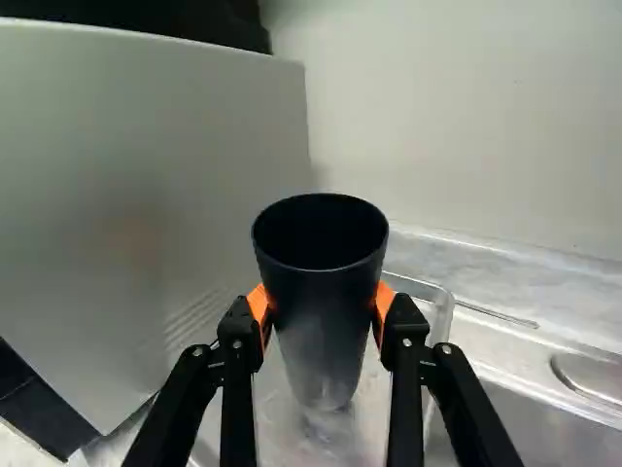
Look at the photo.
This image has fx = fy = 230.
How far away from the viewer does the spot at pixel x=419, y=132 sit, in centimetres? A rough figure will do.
I'd estimate 33 cm.
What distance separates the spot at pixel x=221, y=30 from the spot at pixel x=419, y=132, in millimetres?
~266 mm
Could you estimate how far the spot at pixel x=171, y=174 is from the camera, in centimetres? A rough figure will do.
Approximately 20 cm.
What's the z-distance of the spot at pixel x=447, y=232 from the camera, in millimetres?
Somewhere near 356 mm.
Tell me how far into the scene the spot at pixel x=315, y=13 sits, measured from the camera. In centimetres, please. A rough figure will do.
33 cm from the camera.
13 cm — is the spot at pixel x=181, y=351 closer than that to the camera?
no
